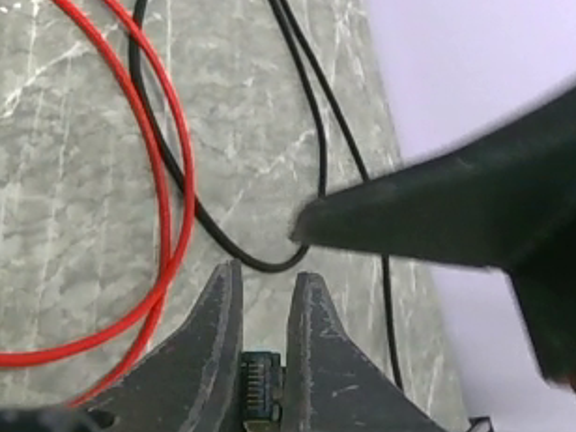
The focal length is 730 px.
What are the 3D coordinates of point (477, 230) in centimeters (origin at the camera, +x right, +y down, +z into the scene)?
(5.4, 0.4, 20.8)

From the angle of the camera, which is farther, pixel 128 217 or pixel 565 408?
pixel 565 408

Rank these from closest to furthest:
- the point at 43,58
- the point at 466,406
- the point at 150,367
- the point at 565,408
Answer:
the point at 150,367 → the point at 43,58 → the point at 565,408 → the point at 466,406

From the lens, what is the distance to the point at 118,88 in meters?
0.444

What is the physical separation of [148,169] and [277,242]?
0.463 feet

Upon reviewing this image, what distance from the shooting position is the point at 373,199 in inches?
7.56

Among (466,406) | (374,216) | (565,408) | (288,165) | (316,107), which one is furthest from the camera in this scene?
(466,406)

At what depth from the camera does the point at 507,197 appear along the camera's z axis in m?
0.196

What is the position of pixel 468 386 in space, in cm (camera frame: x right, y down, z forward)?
(21.0, 19.7, 84.8)

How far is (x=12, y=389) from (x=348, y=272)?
0.359 meters

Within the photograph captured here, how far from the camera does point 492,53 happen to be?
819 mm

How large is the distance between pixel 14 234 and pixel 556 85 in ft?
2.047

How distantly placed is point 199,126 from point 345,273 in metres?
0.205

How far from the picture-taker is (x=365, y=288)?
664 mm

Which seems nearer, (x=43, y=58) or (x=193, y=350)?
(x=193, y=350)

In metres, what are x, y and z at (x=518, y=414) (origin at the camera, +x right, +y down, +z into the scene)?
(0.261, 0.223, 0.822)

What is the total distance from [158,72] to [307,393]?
403 mm

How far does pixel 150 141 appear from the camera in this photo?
0.451 m

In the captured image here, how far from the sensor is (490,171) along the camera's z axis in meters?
0.187

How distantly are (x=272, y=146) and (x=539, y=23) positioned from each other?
389 millimetres

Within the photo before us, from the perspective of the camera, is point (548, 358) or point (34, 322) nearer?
point (548, 358)

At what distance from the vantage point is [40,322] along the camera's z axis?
354 mm

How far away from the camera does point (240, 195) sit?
20.82 inches
